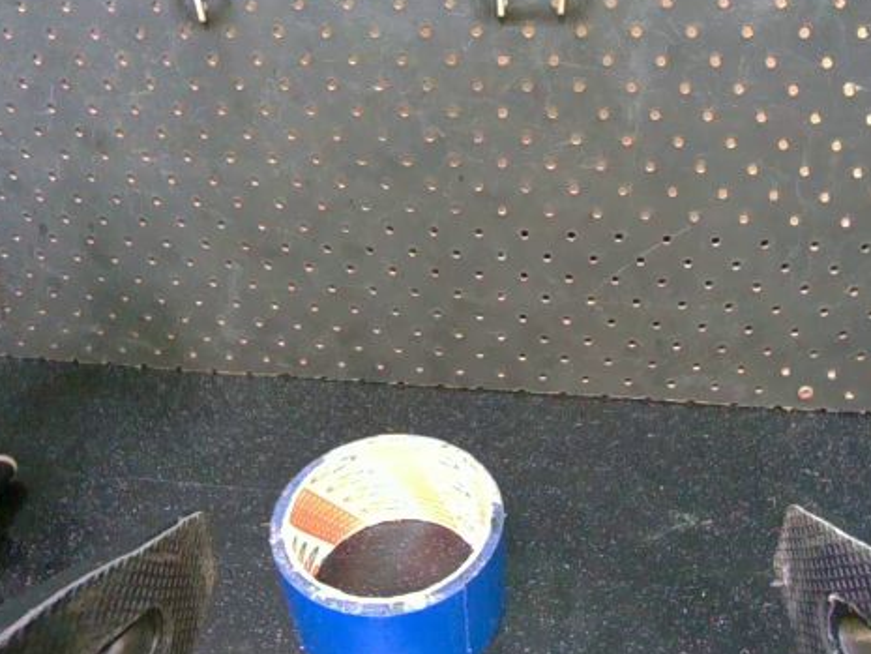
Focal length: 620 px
(1) How should I move — left/right, up/down — so the gripper aims at the blue tape roll near column 390, row 540? Use millimetres. Roughly is fine. Reply in plain English.
Solution: Just 52 millimeters left and 149 millimeters down.
(2) How far must the fingertips go to be at the pegboard near column 650, row 210? Use millimetres. Roughly is fine. Reply in plain English.
Solution: Estimated at 254 millimeters.
(3) How far does the arm still need to advance before the fingertips are even with the blue tape roll near column 390, row 540? Use millimetres. Roughly is fine. Reply in plain English.
Solution: About 132 millimeters, forward only.
